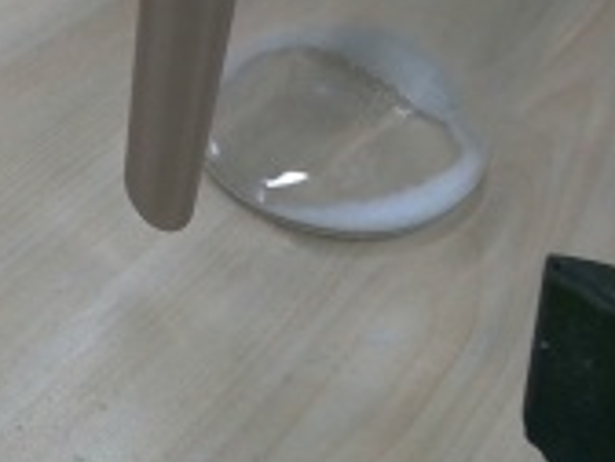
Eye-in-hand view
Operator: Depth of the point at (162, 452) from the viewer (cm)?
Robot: 15.2 cm
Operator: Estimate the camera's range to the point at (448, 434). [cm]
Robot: 16.9 cm
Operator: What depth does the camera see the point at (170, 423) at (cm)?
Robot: 15.6 cm
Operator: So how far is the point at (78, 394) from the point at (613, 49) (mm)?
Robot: 200 mm
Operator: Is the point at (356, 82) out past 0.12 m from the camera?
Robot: yep
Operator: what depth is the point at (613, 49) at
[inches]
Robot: 10.5 in
